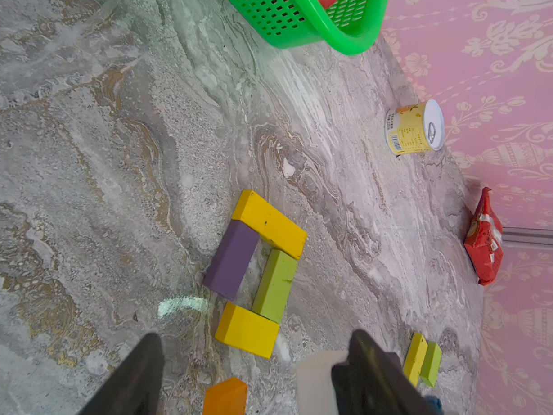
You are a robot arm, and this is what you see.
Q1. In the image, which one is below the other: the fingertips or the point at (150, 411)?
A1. The point at (150, 411) appears below the fingertips in the image.

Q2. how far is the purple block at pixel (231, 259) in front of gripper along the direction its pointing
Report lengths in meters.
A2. About 0.14 meters.

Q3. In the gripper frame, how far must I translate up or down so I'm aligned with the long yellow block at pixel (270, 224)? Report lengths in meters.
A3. The gripper's vertical error to the long yellow block at pixel (270, 224), expressed in its own frame, is 0.09 meters down.

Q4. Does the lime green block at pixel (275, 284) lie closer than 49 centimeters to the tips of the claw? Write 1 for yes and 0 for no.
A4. 1

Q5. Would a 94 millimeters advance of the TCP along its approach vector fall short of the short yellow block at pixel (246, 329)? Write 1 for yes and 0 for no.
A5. 1

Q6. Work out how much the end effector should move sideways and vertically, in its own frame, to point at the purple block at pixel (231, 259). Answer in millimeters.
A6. To center the purple block at pixel (231, 259) on the tool axis, the gripper moves 22 millimeters left and 95 millimeters down.

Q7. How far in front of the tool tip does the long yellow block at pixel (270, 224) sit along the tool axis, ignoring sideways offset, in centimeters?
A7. 18 centimeters more.

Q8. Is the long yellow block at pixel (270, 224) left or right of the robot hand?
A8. Right, I think.

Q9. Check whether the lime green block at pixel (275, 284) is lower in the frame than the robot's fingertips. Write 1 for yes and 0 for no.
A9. 0.

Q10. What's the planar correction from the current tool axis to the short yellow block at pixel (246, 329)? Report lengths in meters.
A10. The gripper should go 0.01 meters left and 0.15 meters down.

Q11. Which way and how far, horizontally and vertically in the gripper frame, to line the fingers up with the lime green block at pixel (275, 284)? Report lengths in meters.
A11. In gripper coordinates, pointing the fingers straight at the lime green block at pixel (275, 284) calls for a shift of 0.02 meters right and 0.14 meters down.

